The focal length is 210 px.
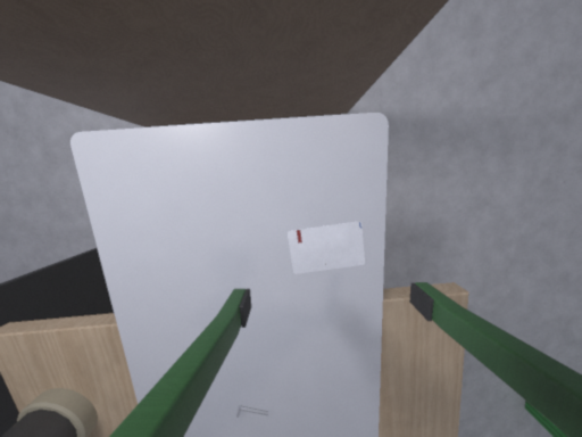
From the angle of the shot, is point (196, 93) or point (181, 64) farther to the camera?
point (196, 93)

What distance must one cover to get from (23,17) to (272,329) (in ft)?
1.437

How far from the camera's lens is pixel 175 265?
25.3cm

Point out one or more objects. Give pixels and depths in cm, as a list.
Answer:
- card (326, 247): 24.6 cm

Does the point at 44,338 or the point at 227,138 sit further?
the point at 44,338

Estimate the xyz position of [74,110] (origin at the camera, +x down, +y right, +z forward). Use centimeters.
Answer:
(-39.8, -80.3, 78.0)

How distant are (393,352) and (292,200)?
242 millimetres

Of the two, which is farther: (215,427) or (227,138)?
(215,427)

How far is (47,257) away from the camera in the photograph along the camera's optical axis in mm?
900

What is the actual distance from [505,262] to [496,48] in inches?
32.13

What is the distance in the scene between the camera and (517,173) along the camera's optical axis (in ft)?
2.680

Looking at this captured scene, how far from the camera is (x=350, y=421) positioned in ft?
0.986

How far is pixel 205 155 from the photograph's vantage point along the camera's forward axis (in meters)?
0.227

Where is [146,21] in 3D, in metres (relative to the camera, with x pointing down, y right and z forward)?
(-0.226, -0.166, 0.241)

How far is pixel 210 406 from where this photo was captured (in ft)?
0.973

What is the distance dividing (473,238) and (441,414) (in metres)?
0.811

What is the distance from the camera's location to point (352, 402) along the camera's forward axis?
293mm

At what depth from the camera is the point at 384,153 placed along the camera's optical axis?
0.225 meters
